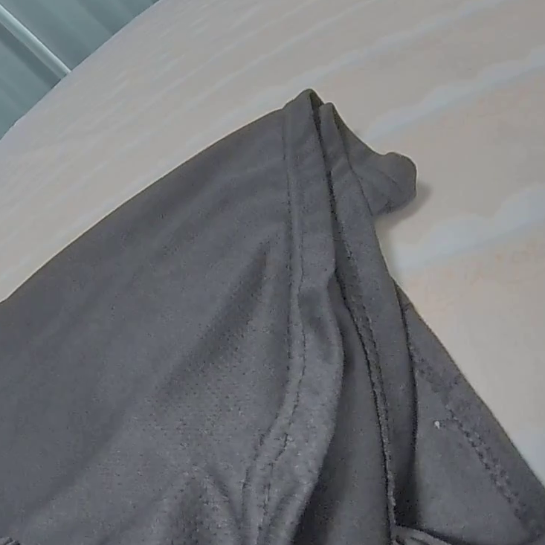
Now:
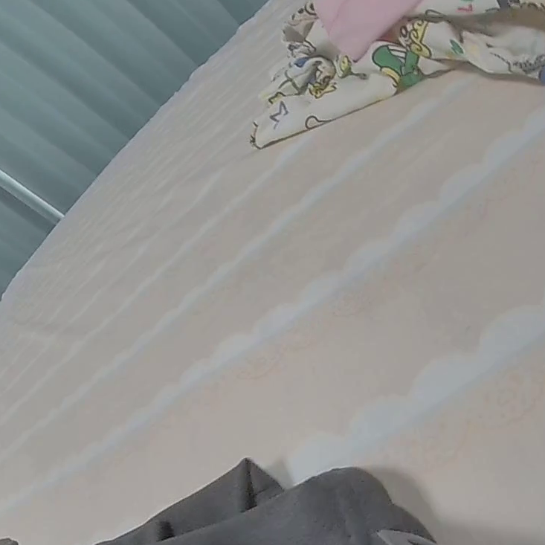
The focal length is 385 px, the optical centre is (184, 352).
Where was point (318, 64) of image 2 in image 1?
out of view
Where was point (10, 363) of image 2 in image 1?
[10, 182]
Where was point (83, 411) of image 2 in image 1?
[98, 178]
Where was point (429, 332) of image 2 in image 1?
[435, 71]
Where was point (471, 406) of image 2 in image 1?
[465, 102]
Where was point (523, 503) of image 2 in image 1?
[508, 146]
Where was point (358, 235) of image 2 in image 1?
[385, 28]
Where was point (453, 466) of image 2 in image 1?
[452, 131]
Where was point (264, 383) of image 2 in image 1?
hidden
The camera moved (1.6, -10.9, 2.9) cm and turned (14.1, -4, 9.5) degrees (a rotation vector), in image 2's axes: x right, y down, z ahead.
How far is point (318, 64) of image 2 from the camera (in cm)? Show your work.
Match in image 1: out of view, so can't triangulate
Depth ≈ 28.1 cm
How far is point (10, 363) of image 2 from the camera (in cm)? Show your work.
Match in image 1: (10, 182)
Lens distortion: too large to triangulate
Depth ≈ 66.6 cm
